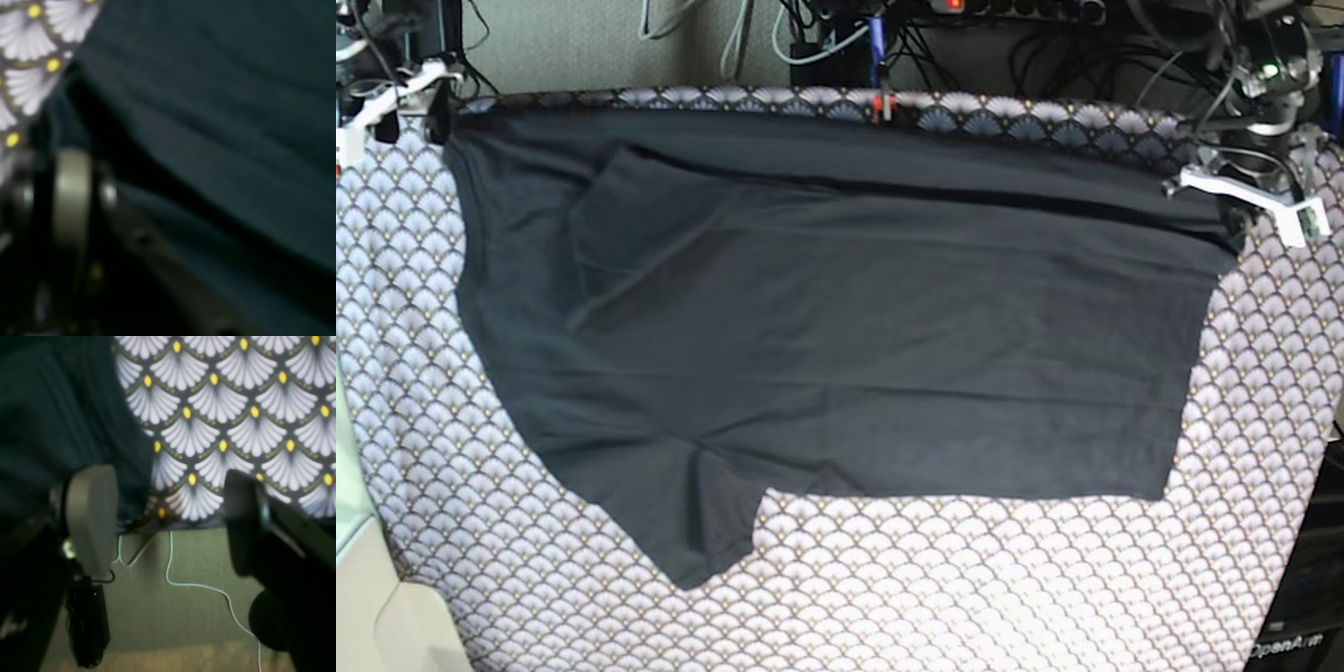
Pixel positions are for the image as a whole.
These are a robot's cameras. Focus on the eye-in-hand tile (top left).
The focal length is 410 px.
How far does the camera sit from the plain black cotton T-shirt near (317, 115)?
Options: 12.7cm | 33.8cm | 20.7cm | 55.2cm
20.7cm
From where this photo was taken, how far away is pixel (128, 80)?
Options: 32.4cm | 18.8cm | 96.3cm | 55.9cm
18.8cm
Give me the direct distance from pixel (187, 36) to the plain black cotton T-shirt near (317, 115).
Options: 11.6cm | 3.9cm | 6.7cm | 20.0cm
6.7cm
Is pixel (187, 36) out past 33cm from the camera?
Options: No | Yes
No
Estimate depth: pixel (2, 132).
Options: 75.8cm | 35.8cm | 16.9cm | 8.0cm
16.9cm
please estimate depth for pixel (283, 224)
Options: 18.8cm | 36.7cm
18.8cm
